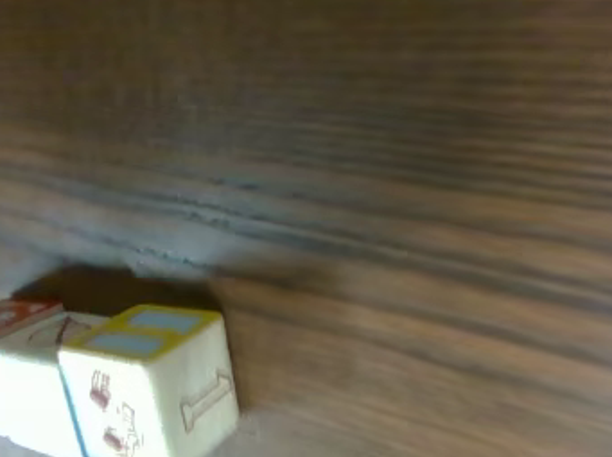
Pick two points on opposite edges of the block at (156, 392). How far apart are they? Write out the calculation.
True span ≈ 4.1 cm
Edge pixels: (73, 407), (232, 380)
Span in the image = √((232 - 73)² + (407 - 380)²) = 161 px
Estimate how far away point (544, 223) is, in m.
0.108
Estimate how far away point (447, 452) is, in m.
0.133
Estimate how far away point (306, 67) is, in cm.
12.1
